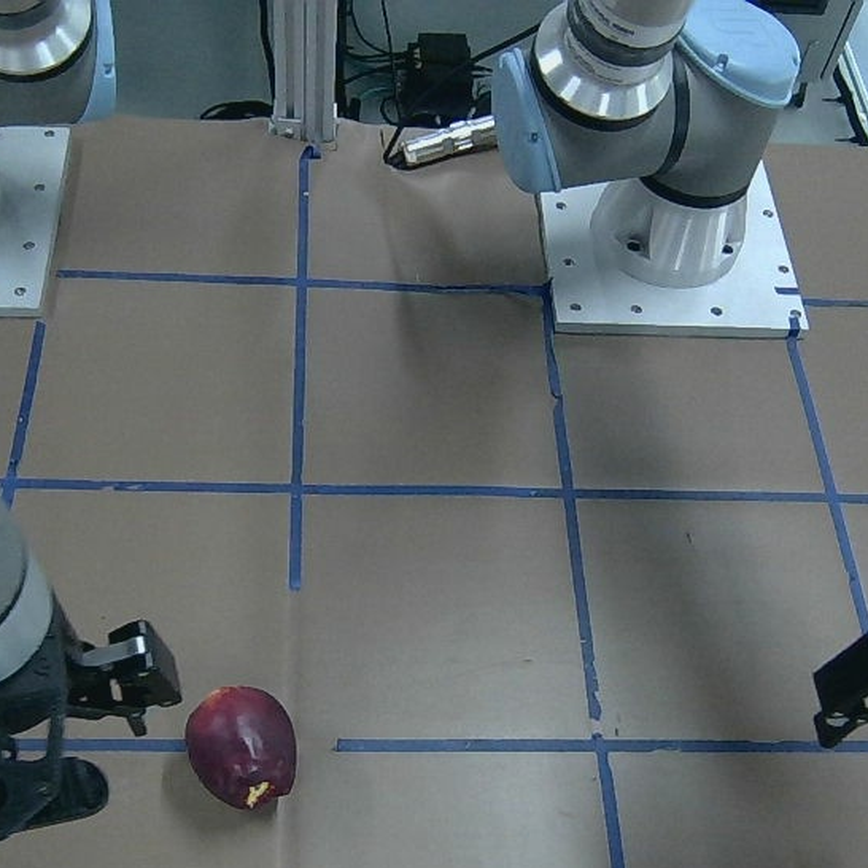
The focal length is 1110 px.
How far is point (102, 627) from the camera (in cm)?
89.8
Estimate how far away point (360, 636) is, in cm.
90.1
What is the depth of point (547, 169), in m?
0.93
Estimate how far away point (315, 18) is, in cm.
107.3
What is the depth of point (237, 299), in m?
1.08
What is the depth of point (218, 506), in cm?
95.3
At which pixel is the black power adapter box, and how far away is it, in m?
(437, 73), 2.242 m
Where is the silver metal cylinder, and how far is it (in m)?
(455, 137), 1.173 m
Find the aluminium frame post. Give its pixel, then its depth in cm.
(304, 89), 114.5 cm
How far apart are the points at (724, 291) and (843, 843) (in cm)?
55.1
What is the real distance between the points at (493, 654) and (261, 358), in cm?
36.3
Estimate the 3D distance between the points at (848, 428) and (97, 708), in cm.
77.4
